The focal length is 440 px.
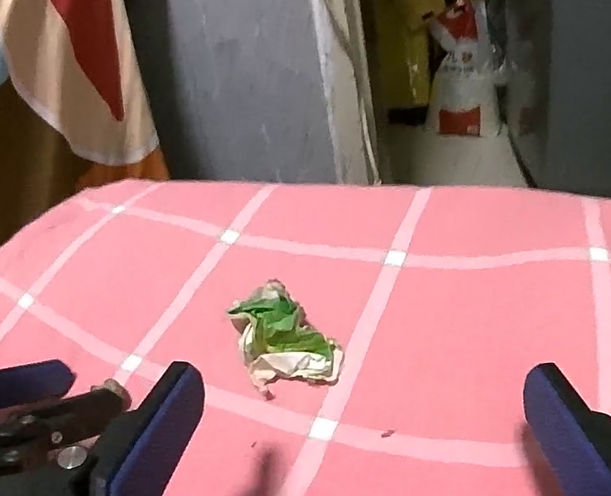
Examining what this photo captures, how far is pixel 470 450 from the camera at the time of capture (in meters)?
0.13

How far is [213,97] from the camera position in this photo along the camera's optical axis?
2.096 feet

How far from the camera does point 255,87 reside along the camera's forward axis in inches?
24.17

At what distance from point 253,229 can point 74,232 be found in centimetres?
14.5

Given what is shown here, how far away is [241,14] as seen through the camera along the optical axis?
54.7 centimetres

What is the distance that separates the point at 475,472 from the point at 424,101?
1.50 m

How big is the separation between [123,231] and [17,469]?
21.2 centimetres

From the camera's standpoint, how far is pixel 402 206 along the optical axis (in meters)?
0.27

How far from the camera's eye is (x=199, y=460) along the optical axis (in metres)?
0.16

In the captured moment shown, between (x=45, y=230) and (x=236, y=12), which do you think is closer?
(x=45, y=230)

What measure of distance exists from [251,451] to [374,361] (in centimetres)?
6.4

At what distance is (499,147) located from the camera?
131.6cm

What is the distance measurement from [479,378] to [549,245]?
8.5cm

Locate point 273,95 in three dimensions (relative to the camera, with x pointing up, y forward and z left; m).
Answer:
(0.221, 0.615, 0.050)

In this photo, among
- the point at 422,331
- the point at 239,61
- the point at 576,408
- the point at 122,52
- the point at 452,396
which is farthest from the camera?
the point at 239,61

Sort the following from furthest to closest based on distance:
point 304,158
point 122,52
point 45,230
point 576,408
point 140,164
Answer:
point 304,158 > point 140,164 > point 122,52 > point 45,230 > point 576,408

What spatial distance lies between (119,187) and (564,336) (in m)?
0.35

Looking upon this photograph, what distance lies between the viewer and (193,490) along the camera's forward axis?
145mm

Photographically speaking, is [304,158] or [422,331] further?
[304,158]

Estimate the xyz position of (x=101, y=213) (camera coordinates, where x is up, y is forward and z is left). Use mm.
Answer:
(26, 319, 161)

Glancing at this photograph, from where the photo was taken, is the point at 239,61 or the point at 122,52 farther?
the point at 239,61

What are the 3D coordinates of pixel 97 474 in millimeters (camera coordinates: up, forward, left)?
(-43, 69, 41)

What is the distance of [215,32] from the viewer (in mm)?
573
